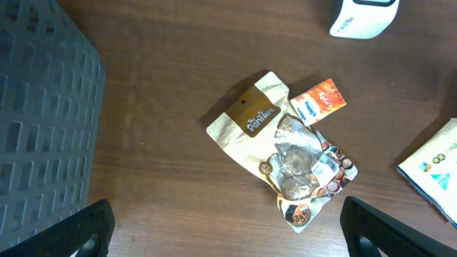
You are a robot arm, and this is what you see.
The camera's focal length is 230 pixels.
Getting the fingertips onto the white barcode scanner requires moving 22 cm right, 7 cm up and 34 cm forward.
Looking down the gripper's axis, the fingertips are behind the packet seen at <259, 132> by 25 cm.
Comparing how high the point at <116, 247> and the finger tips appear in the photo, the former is lower.
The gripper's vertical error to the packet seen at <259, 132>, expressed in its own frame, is 9 cm down.
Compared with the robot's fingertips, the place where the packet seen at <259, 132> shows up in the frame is higher.
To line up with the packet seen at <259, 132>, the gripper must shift right.
